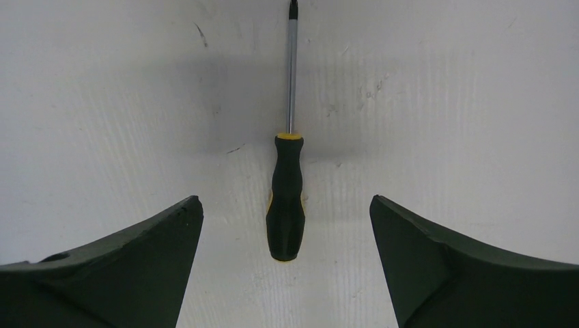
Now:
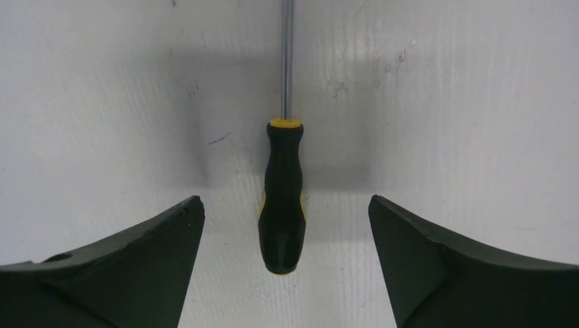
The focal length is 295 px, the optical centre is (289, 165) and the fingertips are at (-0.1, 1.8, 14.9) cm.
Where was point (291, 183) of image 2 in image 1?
[293, 184]
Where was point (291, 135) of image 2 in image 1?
[294, 145]
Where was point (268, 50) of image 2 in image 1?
[276, 81]
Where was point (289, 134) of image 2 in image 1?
[292, 144]
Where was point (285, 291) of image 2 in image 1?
[286, 282]
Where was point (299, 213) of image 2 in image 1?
[300, 209]
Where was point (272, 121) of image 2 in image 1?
[278, 134]
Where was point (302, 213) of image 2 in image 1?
[302, 210]
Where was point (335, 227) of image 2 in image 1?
[329, 225]
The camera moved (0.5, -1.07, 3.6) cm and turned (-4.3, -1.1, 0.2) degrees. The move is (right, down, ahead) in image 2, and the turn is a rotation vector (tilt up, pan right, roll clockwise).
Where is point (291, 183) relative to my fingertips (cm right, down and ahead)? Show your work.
Same point in image 1: (293, 184)
Lens distortion: small
Without the rotation = (293, 184) rotated by (4.3, 1.1, -0.2) degrees = (299, 162)
Disparity in y = 162 − 183 = -21 px
Pixels from centre = 162 − 165 = -3 px
Depth = (focal length × move down − pixels from centre × move ahead) ÷ disparity = (295 × (-1.07) − (-3) × 3.6) ÷ (-21) = (-315.65 − (-10.8)) ÷ (-21) = -304.85 ÷ (-21) = 14.5 cm
Right of the camera = (x − centre x) × depth ÷ focal length = (291 − 289) × 14.5 ÷ 295 = 0.1 cm
Down from the camera = (y − centre y) × depth ÷ focal length = (183 − 165) × 14.5 ÷ 295 = 0.9 cm
Offset = (right, down, depth) − fingertips = (0.1, 0.9, 14.5) − (-0.1, 1.8, 14.9) = (0.2, -0.9, -0.4) cm
Between the fingers? yes
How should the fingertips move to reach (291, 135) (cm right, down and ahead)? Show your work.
Same point in image 1: (294, 145)
Lens distortion: small, but the parallax is too slight for a reliable depth
Depth by eye ≈ 13.8 cm
Right of the camera = (x − centre x) × depth ÷ focal length = (291 − 289) × 13.8 ÷ 295 = 0.1 cm
Down from the camera = (y − centre y) × depth ÷ focal length = (135 − 165) × 13.8 ÷ 295 = -1.4 cm
Offset = (right, down, depth) − fingertips = (0.1, -1.4, 13.8) − (-0.1, 1.8, 14.9) = (0.2, -3.2, -1.1) cm
Between the fingers? no
